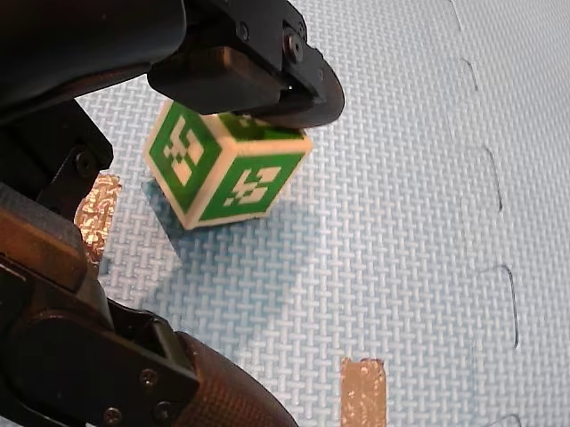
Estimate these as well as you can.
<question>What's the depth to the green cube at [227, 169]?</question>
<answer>6.3 inches</answer>
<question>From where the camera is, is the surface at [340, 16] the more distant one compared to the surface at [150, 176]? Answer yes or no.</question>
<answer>Yes</answer>
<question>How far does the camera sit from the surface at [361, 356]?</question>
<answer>7.4 inches</answer>
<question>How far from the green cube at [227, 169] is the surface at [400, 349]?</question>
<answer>3.3 inches</answer>
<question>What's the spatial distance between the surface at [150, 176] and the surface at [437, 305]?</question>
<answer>4.2 inches</answer>
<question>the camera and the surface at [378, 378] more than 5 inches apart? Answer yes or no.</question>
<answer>Yes</answer>
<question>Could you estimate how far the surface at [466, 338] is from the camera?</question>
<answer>7.6 inches</answer>
